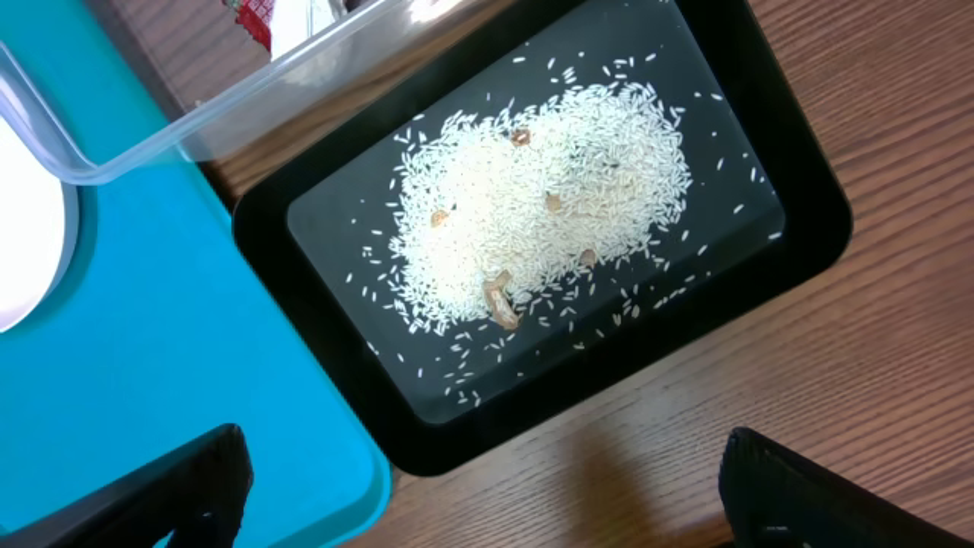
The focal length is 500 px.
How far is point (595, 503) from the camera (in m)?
0.33
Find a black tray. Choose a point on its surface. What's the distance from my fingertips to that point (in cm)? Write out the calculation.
Where the fingertips would meet: pixel (481, 453), depth ≈ 9.5 cm
Black tray: pixel (776, 242), depth ≈ 27.9 cm
Ahead = object depth - fingertip depth = 27.9 - 9.5 = 18.4 cm
Right of the fingertips ≈ 16.7 cm
Down from the fingertips ≈ -5.1 cm
Distance = √(ahead² + right² + down²) = √(18.4² + 16.7² + (-5.1)²) = 25.4 cm
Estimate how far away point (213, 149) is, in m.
0.26
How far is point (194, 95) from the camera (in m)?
0.29
